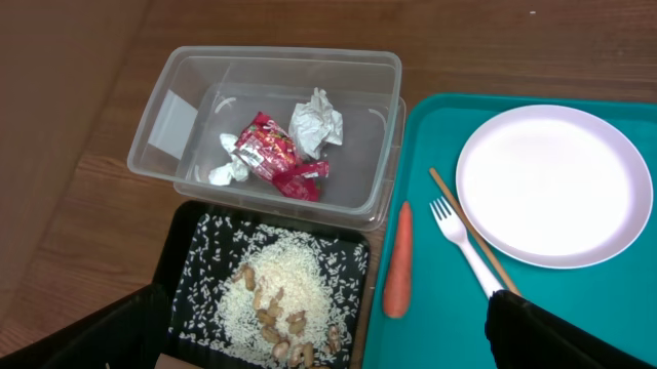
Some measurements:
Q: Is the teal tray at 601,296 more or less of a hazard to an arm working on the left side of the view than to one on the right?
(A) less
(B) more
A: (A)
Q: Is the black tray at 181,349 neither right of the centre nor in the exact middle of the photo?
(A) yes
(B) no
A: (A)
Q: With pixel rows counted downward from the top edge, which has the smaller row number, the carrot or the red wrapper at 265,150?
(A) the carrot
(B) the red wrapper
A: (B)
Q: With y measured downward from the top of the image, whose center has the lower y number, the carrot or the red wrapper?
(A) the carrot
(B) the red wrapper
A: (B)
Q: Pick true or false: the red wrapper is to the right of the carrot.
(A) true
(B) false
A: (B)
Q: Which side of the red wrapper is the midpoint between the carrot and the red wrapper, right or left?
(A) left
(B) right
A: (B)
